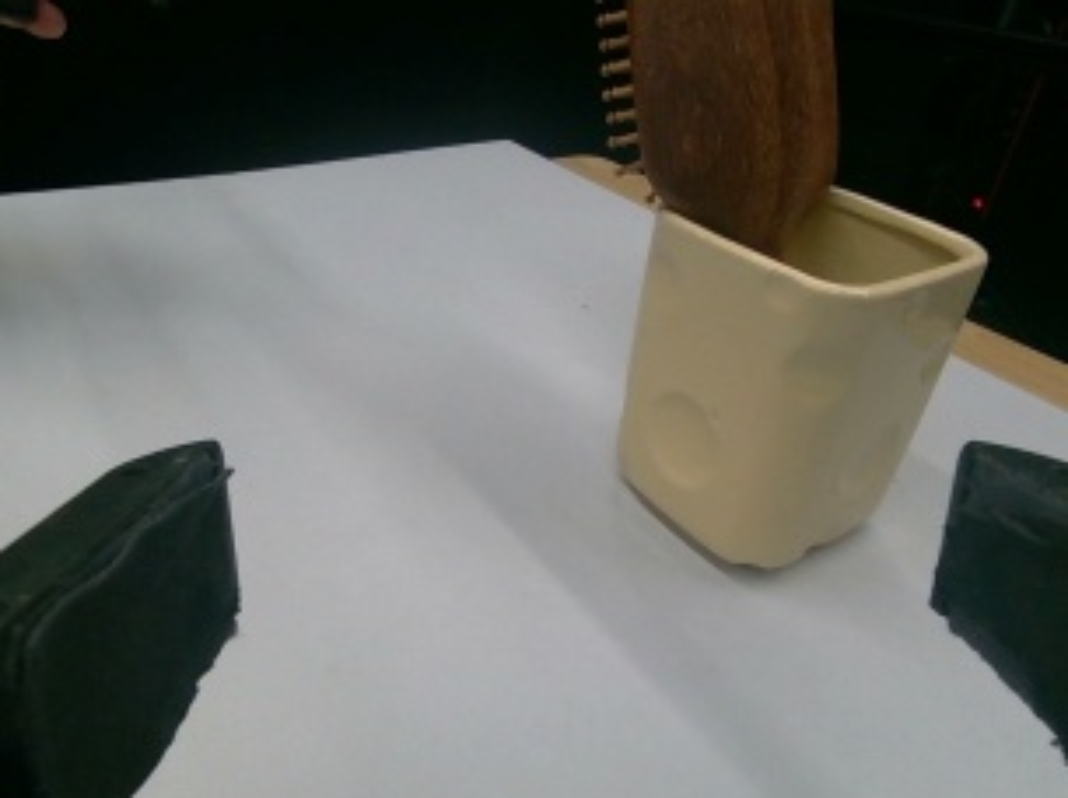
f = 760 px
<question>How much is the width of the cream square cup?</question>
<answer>approx. 9.8 cm</answer>
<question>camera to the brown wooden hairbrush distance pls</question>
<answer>approx. 21.1 cm</answer>
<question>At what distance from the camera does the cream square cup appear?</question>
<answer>approx. 21.0 cm</answer>
